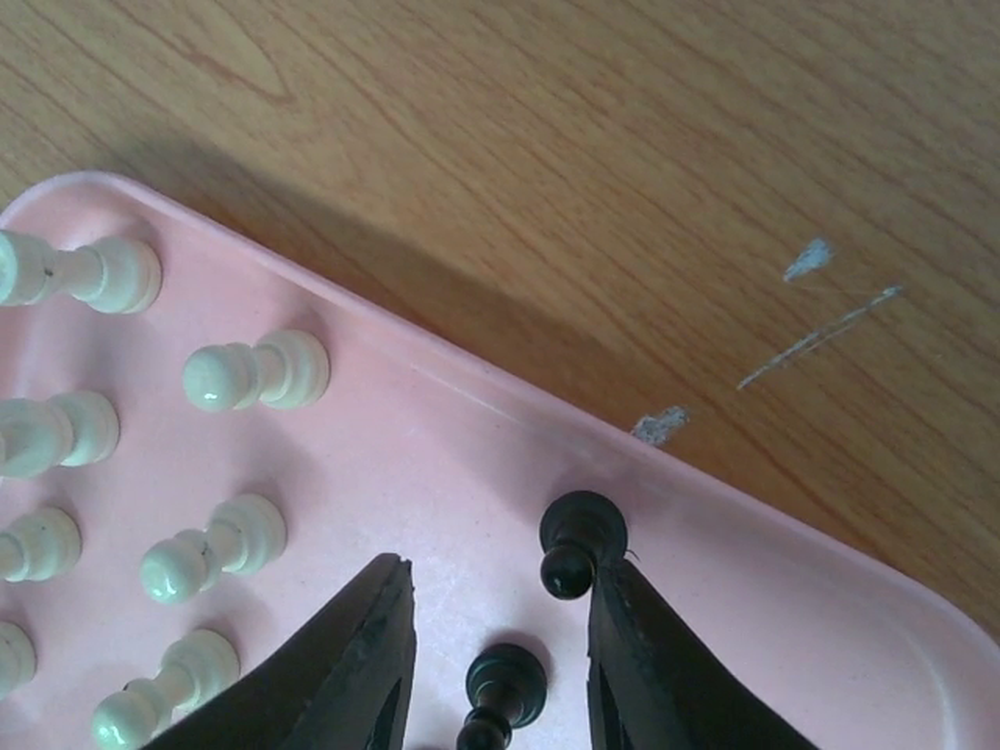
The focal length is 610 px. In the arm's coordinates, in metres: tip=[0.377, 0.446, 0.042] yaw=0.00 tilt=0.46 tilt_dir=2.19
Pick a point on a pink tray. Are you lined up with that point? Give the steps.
Pink tray: at (432, 460)
Spot straight below the gripper: (539, 544)
Error right in the picture ~ -0.022 m
Error up in the picture ~ 0.015 m
Picture right, in the arm's axes = (cos(yaw), sin(yaw)) = (cos(0.00), sin(0.00)) = (1.000, 0.000)
Picture up, in the arm's axes = (-sin(yaw), cos(yaw)) = (0.000, 1.000)
Move = error right * picture right + error up * picture up = -0.022 * (1.000, 0.000) + 0.015 * (0.000, 1.000) = (-0.022, 0.015) m
Target = tip + move = (0.377, 0.446) + (-0.022, 0.015) = (0.355, 0.461) m
Distance to move = sqrt((-0.022)**2 + 0.015**2) = 0.027 m
Lined up (within 0.02 m)? 0.027 >= 0.02, so no
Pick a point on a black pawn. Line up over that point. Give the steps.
Black pawn: at (585, 532)
Spot straight below the gripper: (539, 544)
Error right in the picture ~ 0.010 m
Error up in the picture ~ 0.006 m
Picture right, in the arm's axes = (cos(yaw), sin(yaw)) = (cos(0.00), sin(0.00)) = (1.000, 0.000)
Picture up, in the arm's axes = (-sin(yaw), cos(yaw)) = (0.000, 1.000)
Move = error right * picture right + error up * picture up = 0.010 * (1.000, 0.000) + 0.006 * (0.000, 1.000) = (0.010, 0.006) m
Target = tip + move = (0.377, 0.446) + (0.010, 0.006) = (0.387, 0.452) m
Distance to move = sqrt(0.010**2 + 0.006**2) = 0.012 m
Lined up already (within 0.02 m)? 0.012 < 0.02, so yes
